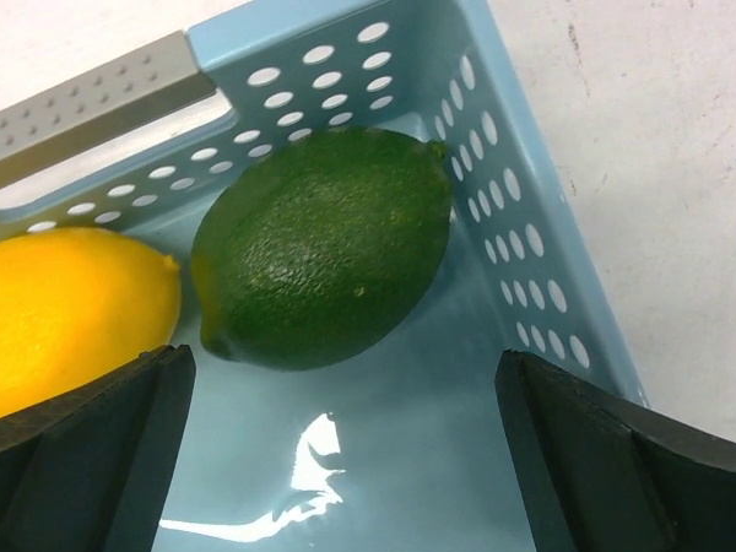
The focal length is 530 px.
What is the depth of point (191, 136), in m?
0.16
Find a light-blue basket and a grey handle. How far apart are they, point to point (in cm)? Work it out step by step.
Light-blue basket: at (345, 485), depth ≈ 20.4 cm
Grey handle: at (150, 82), depth ≈ 12.3 cm
Gap across the image ≈ 13.0 cm
Depth gap = 20.4 - 12.3 = 8.1 cm
Distance = sqrt(gap across the image^2 + depth gap^2) = sqrt(13.0^2 + 8.1^2) = 15.3 cm
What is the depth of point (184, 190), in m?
0.19
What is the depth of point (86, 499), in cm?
9.2
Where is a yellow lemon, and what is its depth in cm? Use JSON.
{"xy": [57, 303], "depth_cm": 14.9}
